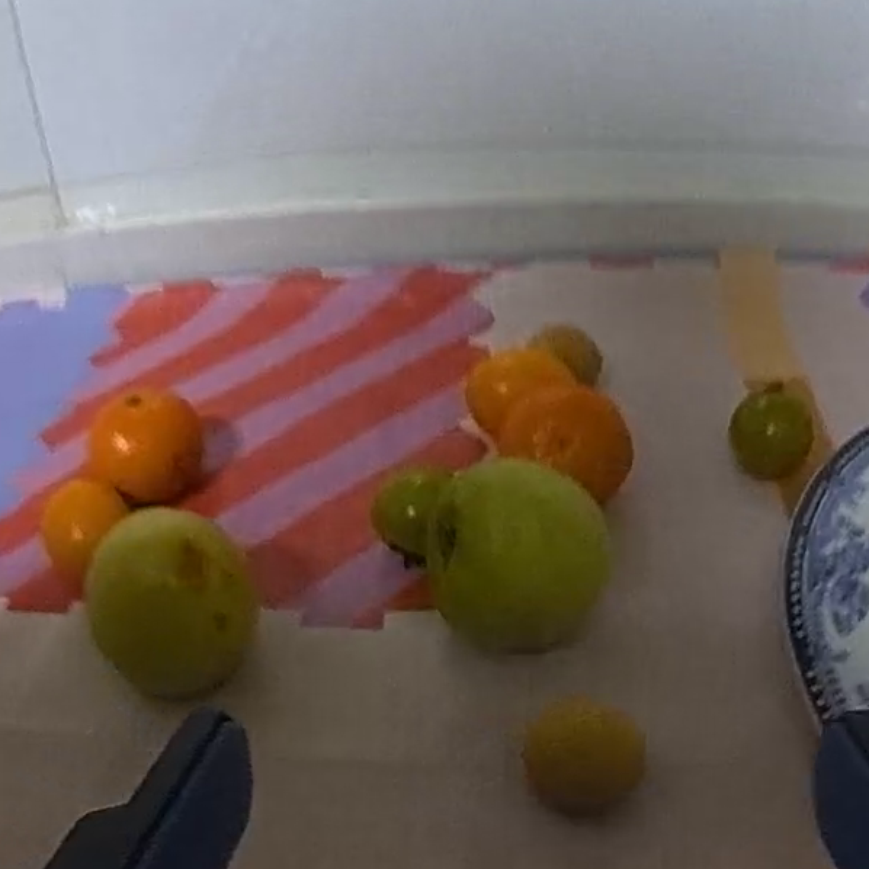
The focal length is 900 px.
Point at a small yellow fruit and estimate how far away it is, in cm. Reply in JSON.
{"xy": [587, 754], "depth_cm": 19.5}
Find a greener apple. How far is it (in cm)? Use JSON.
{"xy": [515, 531], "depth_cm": 21.7}
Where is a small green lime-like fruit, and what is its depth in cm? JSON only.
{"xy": [167, 584], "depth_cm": 20.7}
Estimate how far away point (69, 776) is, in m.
0.21
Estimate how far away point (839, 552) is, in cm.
25.0
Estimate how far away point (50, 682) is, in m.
0.23
